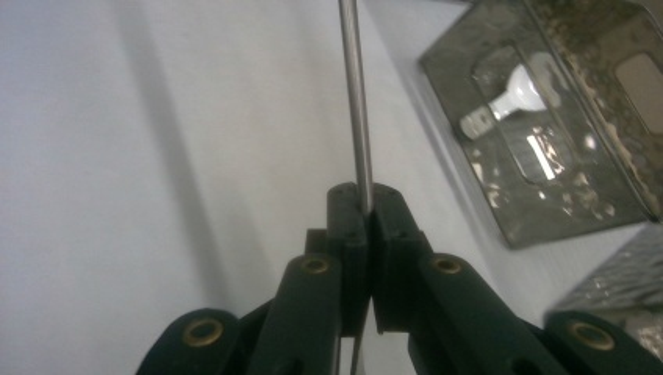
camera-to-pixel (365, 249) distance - 8 cm
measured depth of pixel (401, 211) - 8 cm
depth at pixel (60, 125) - 12 cm
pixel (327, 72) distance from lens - 20 cm
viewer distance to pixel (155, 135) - 14 cm
